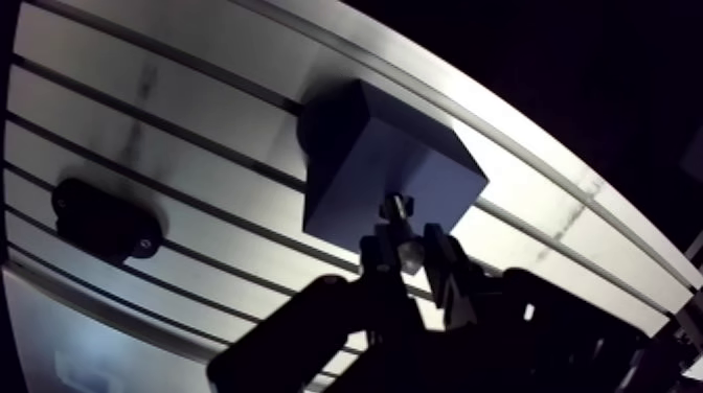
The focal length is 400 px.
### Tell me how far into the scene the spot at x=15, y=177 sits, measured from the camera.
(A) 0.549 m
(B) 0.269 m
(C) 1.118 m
(B) 0.269 m

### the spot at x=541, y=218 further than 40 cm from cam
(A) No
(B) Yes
(A) No

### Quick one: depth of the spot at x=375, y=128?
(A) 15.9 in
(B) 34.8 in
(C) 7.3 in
(C) 7.3 in

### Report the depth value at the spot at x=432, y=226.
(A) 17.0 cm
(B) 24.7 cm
(A) 17.0 cm

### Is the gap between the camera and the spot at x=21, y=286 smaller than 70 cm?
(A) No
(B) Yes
(B) Yes

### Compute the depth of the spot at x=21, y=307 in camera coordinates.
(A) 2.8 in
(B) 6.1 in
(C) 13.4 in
(C) 13.4 in

